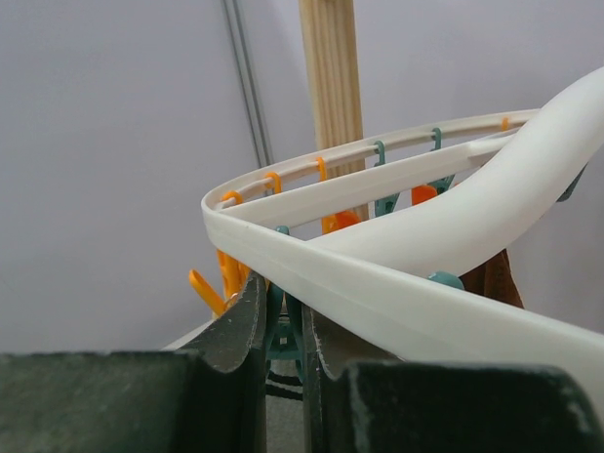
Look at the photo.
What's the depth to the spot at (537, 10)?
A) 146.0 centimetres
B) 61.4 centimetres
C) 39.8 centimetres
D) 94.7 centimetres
C
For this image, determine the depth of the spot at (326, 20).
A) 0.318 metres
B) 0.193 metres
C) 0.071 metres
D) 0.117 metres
A
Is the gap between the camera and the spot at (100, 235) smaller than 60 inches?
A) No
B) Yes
B
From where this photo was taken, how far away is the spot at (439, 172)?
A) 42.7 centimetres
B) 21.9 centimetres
B
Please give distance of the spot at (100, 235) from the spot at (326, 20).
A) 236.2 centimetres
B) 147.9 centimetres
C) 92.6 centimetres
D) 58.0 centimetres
D
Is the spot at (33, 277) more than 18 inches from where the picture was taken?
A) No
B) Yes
B
